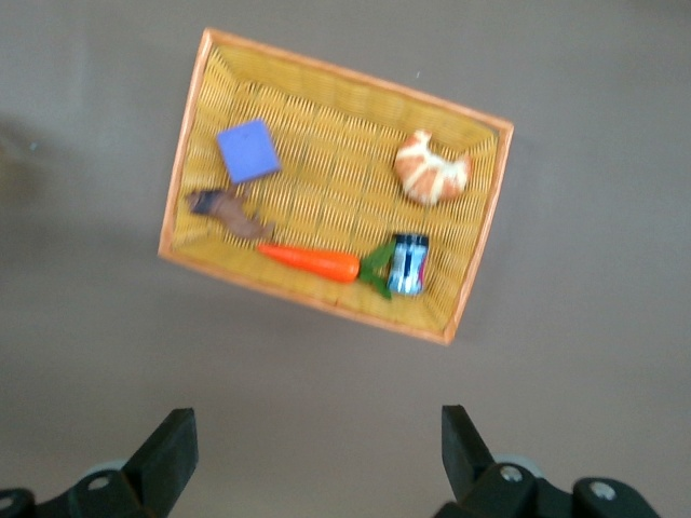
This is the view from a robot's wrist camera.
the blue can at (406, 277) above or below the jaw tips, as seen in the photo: above
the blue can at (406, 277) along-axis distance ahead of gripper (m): 0.377
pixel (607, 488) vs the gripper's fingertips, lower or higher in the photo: lower
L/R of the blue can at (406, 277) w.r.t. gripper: right
